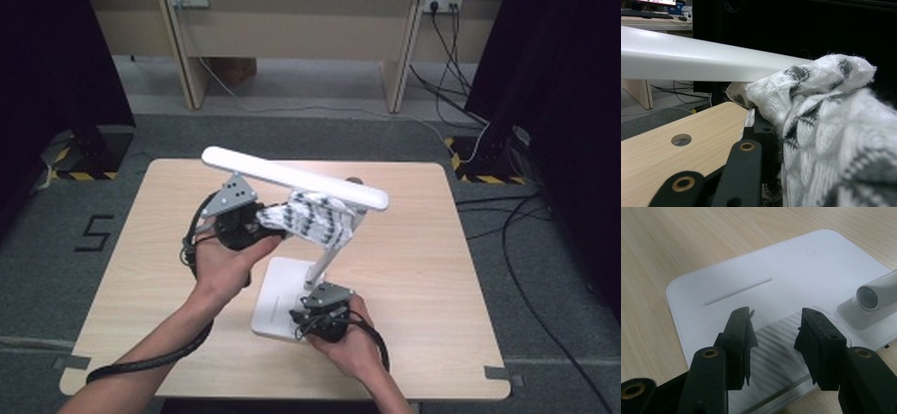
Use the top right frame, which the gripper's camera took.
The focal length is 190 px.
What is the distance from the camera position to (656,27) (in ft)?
4.56

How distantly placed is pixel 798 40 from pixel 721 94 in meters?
0.83

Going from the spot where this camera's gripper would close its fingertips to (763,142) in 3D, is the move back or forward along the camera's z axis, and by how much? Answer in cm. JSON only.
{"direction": "back", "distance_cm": 2.4}

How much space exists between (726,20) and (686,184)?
4.796 ft

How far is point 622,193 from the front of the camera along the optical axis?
1.112 ft

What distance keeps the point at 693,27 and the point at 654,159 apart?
3.903ft

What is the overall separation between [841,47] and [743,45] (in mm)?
689

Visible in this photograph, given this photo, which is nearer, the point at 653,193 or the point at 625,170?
the point at 653,193

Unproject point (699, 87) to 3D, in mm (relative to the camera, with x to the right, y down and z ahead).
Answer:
(-544, -145, 1708)

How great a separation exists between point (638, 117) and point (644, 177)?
1395 millimetres

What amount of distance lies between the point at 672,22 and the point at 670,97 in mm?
714

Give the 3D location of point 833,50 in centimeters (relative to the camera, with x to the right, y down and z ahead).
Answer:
(41.5, -29.5, 102.5)

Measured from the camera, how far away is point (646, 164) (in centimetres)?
40.1

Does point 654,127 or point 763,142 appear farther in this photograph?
point 654,127

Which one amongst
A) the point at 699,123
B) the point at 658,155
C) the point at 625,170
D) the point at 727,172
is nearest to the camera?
the point at 727,172

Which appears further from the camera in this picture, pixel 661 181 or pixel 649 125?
pixel 649 125

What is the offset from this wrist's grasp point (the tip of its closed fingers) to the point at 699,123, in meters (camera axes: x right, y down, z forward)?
(-0.190, 0.051, 0.444)

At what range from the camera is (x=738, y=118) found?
60.5 centimetres

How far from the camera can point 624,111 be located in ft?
5.17

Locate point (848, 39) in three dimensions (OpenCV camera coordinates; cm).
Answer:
(47.2, -33.6, 96.2)

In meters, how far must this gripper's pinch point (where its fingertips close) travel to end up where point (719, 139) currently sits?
0.42

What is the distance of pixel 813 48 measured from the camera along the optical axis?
42.79 inches

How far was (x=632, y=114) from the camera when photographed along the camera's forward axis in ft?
5.12

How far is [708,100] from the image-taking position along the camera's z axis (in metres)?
1.90

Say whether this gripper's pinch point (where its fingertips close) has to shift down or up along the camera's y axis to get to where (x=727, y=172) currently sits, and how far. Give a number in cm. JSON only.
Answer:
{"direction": "down", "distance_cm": 1.7}

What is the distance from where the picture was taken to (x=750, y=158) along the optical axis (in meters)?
0.07

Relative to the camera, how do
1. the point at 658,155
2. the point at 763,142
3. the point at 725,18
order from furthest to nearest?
1. the point at 725,18
2. the point at 658,155
3. the point at 763,142
